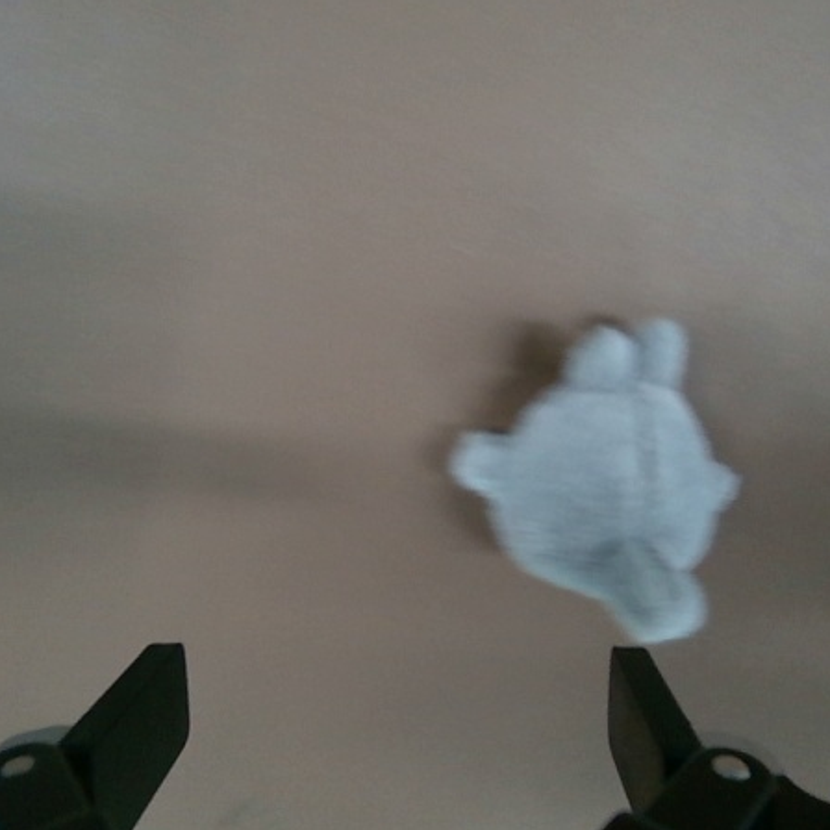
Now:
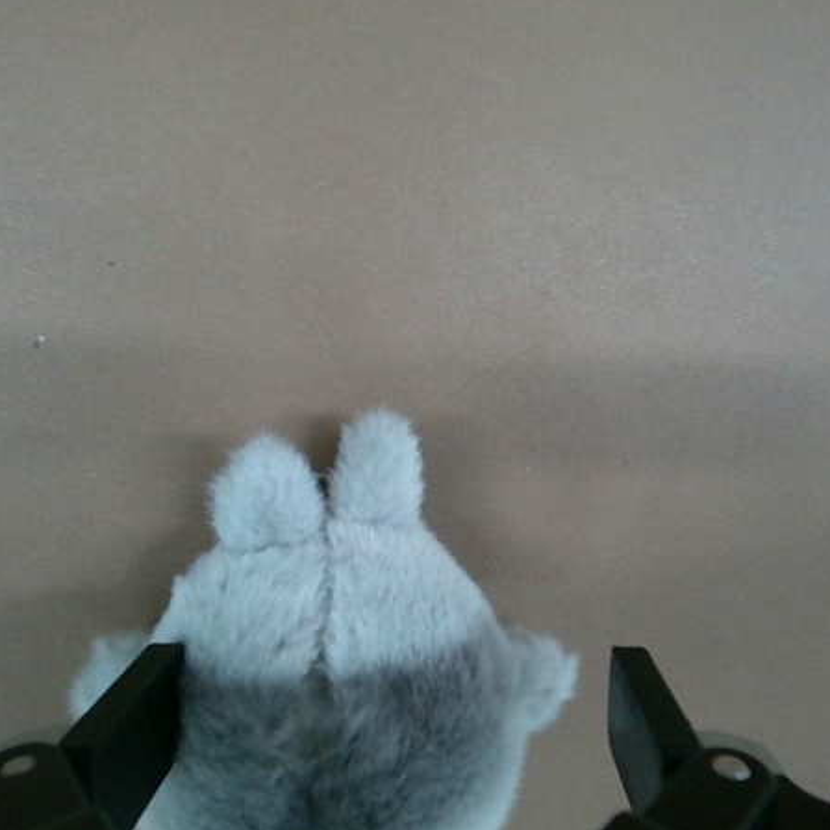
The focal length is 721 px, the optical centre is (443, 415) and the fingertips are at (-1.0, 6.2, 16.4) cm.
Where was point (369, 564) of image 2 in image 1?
[662, 406]
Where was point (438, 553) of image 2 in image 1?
[689, 407]
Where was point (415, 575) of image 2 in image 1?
[682, 416]
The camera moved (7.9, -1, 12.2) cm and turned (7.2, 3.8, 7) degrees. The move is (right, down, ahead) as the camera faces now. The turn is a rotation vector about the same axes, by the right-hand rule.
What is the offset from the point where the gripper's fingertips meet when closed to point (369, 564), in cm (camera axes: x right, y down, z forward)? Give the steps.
In image 1: (662, 406)
Lens distortion: small
Without the rotation = (662, 406) rotated by (-7.2, -3.8, -7) degrees = (614, 473)
Disparity in x = 614 - 369 = 245 px
Pixels from centre = 614 - 443 = 171 px
Depth = (focal length × move right - pixels from centre × move ahead) / disparity = (721 × 7.9 - 171 × 12.2) / 245 = (5695.9 - 2086.2) / 245 = 3609.7 / 245 = 14.7 cm
Right of the camera = (x - centre x) × depth / focal length = (369 - 443) × 14.7 / 721 = -1.5 cm
Down from the camera = (y - centre y) × depth / focal length = (564 - 415) × 14.7 / 721 = 3.0 cm
Offset = (right, down, depth) - fingertips = (-1.5, 3.0, 14.7) - (-1.0, 6.2, 16.4) = (-0.5, -3.2, -1.7) cm
Between the fingers? no
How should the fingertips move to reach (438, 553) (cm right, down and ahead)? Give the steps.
In image 1: (689, 407)
Lens distortion: small
Without the rotation = (689, 407) rotated by (-7.2, -3.8, -7) degrees = (640, 470)
Disparity in x = 640 - 438 = 202 px
Pixels from centre = 640 - 443 = 197 px
Depth = (focal length × move right - pixels from centre × move ahead) / disparity = (721 × 7.9 - 197 × 12.2) / 202 = (5695.9 - 2403.4) / 202 = 3292.5 / 202 = 16.3 cm
Right of the camera = (x - centre x) × depth / focal length = (438 - 443) × 16.3 / 721 = -0.1 cm
Down from the camera = (y - centre y) × depth / focal length = (553 - 415) × 16.3 / 721 = 3.1 cm
Offset = (right, down, depth) - fingertips = (-0.1, 3.1, 16.3) - (-1.0, 6.2, 16.4) = (0.9, -3.1, -0.1) cm
Between the fingers? no
